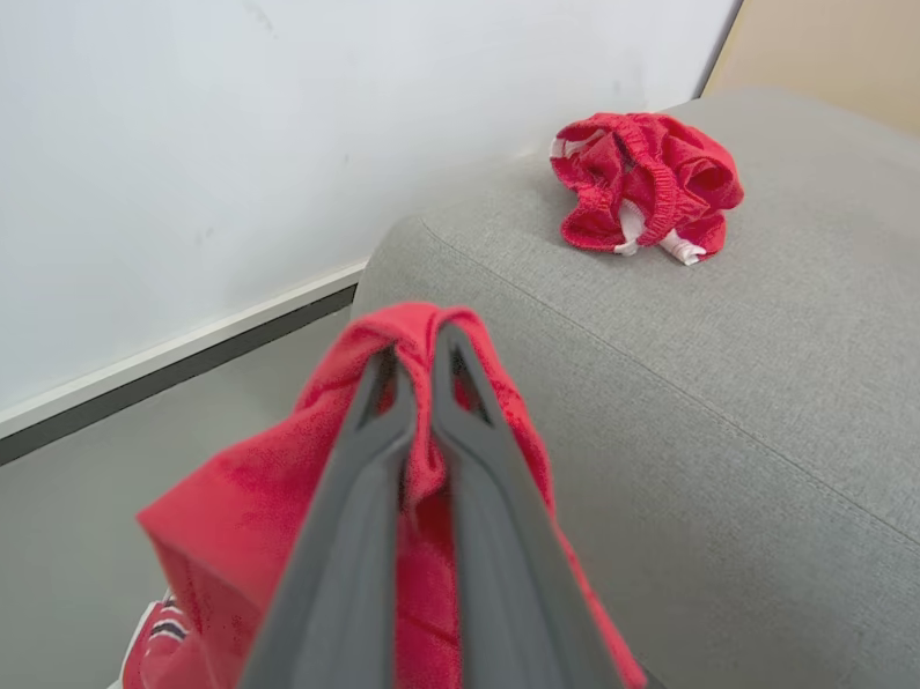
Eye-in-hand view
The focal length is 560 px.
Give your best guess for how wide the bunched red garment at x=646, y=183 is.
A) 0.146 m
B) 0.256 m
A)
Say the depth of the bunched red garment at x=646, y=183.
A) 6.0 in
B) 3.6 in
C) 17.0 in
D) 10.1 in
C)
